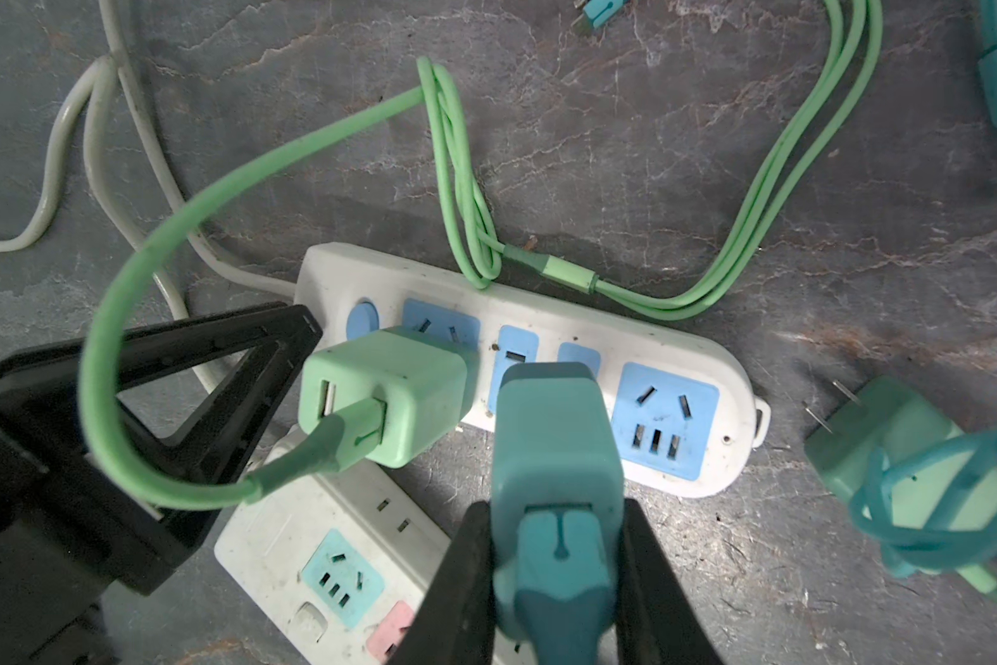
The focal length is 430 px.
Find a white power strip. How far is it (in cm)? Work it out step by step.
Location: (347, 520)
Opposite edges: (274, 623), (405, 494)
Size in pixels = sqrt((405 - 274)^2 + (623 - 494)^2) = 184 px
True size ≈ 8.4 cm
Distance from the camera = focal length * true size / size in pixels = 430 * 8.4 / 184 = 19.6 cm
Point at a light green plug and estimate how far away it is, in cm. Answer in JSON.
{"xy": [401, 370], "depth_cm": 13.3}
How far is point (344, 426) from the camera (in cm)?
11.4
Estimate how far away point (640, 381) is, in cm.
15.2
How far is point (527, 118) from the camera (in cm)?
18.1
